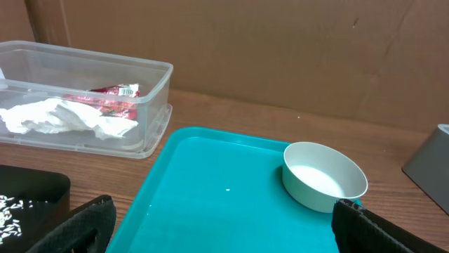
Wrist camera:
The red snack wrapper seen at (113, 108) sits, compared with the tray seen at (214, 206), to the left in the photo.
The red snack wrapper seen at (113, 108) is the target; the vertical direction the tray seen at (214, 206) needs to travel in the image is up.
